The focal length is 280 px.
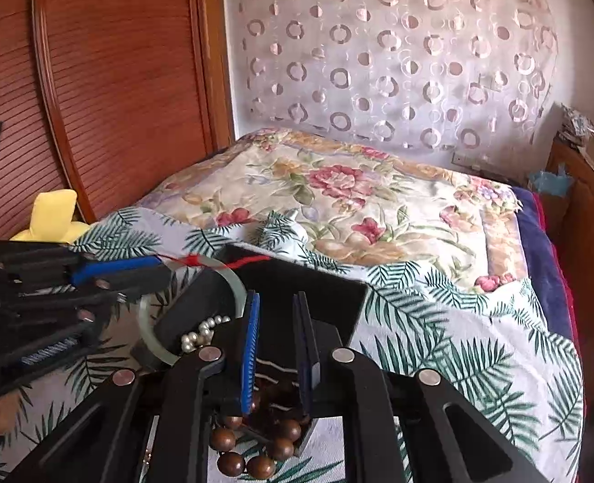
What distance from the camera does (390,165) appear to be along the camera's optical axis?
3.756 ft

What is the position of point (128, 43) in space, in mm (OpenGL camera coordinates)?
(-566, 683, -652)

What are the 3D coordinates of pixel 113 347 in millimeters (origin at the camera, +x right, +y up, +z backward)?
(-171, -103, -211)

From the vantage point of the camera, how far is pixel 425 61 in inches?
53.85

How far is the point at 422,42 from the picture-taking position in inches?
50.94

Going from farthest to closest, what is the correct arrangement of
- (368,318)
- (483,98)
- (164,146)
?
(483,98) → (164,146) → (368,318)

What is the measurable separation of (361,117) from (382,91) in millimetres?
254

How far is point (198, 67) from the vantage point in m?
0.999

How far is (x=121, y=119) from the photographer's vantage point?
0.768m

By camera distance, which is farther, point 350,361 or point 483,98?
point 483,98

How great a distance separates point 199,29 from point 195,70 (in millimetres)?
198

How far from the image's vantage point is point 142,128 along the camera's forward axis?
872 mm

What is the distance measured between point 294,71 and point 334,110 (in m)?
0.412

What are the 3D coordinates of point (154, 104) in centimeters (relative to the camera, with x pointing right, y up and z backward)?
(-53.7, 52.5, -87.9)

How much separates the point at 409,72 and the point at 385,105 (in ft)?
0.978

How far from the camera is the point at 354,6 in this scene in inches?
51.18

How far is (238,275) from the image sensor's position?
243mm

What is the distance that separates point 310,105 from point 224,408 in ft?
6.834

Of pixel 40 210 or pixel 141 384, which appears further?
pixel 40 210

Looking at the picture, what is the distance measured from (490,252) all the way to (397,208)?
1.136 ft

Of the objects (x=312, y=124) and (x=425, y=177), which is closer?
(x=425, y=177)

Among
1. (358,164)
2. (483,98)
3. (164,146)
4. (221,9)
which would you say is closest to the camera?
(164,146)

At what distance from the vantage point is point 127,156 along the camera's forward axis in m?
0.848
